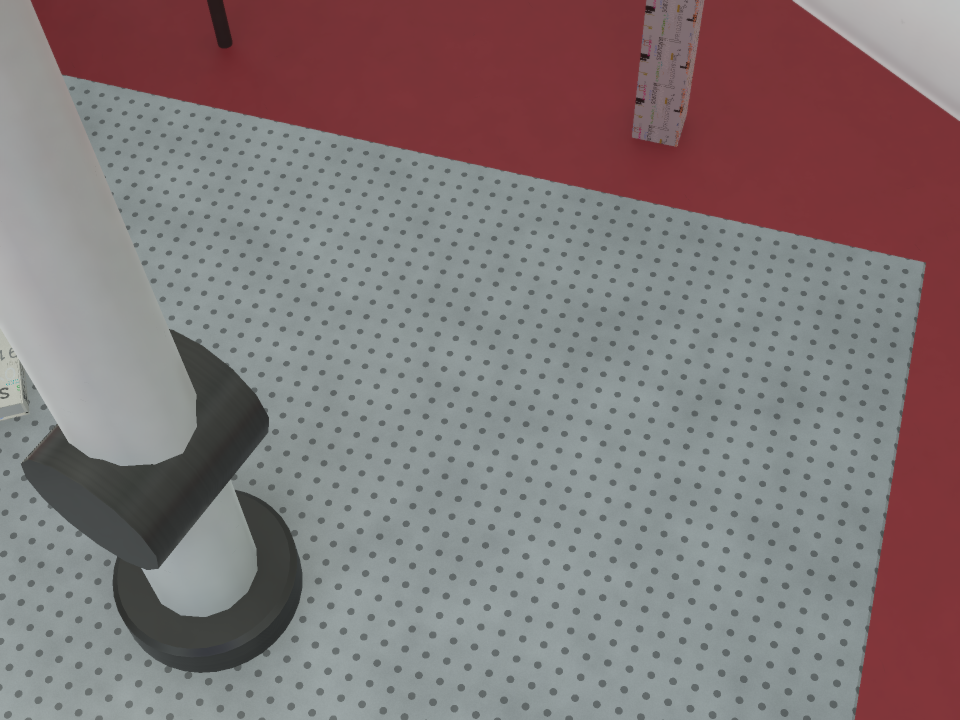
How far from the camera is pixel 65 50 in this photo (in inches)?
97.88

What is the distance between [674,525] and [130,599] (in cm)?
35.9

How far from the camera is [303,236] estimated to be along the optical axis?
1043 millimetres

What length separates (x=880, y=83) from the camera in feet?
7.86

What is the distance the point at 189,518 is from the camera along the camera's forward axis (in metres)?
0.70

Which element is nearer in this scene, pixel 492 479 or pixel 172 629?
pixel 172 629

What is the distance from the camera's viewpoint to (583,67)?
95.77 inches

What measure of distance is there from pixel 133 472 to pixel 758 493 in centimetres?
43.8

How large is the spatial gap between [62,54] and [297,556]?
188.2 cm

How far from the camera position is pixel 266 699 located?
837 mm

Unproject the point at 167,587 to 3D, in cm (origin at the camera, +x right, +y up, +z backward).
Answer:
(-18.7, -13.6, -79.7)

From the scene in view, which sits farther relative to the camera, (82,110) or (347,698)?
(82,110)

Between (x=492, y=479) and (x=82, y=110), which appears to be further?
(x=82, y=110)

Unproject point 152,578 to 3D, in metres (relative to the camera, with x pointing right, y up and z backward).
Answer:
(-0.197, -0.131, -0.798)

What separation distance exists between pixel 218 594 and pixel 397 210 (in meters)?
0.37

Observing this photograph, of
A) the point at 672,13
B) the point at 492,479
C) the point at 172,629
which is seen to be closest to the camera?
the point at 172,629

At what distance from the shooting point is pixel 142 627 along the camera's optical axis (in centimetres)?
82.9

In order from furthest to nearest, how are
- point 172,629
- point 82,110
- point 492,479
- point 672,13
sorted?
point 672,13 → point 82,110 → point 492,479 → point 172,629

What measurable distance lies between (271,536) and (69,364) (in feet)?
0.96

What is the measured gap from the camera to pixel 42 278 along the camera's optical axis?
54.8 centimetres

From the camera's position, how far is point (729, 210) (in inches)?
88.15

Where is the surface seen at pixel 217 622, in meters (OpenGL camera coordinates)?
(-0.164, -0.164, -0.829)

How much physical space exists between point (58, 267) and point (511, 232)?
0.54m
